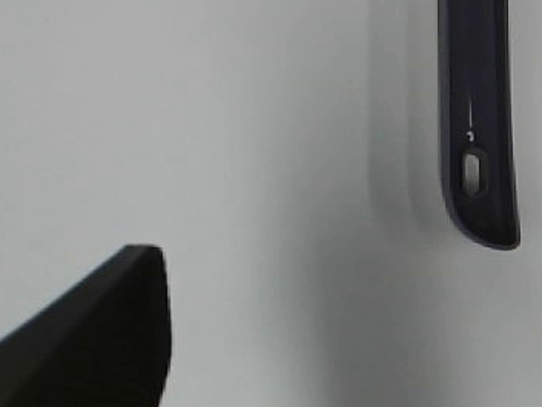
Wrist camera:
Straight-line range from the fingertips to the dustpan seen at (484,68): 19.7 centimeters.
